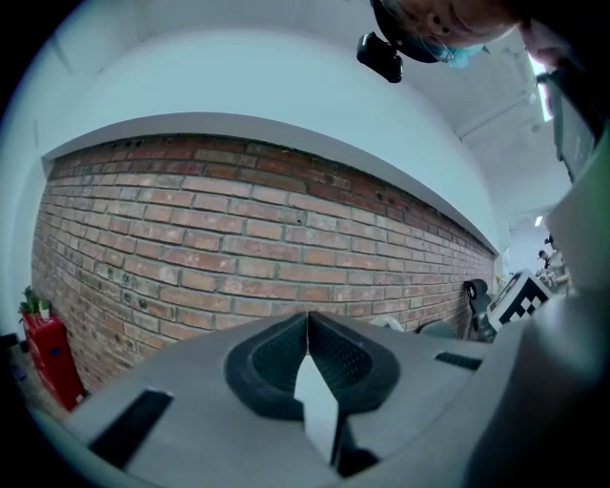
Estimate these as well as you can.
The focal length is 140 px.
For the surface at (361,325) versus the surface at (293,204), closer to the camera is the surface at (361,325).
The image puts the surface at (421,193) at a depth of 0.544 metres.
The Euclidean distance from the surface at (354,154) to the surface at (213,288) measures 0.600 metres.
